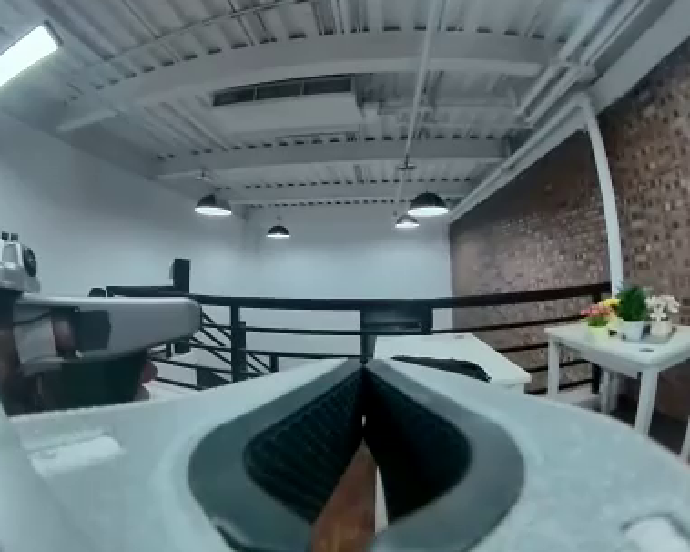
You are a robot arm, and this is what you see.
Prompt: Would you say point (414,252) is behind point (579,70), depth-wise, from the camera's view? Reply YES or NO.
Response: YES

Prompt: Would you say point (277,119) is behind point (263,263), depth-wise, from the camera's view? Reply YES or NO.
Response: NO

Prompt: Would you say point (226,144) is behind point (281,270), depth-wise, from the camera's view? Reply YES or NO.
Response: NO

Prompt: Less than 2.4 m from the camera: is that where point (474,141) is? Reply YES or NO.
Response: NO

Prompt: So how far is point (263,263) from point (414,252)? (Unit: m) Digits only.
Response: 3.47

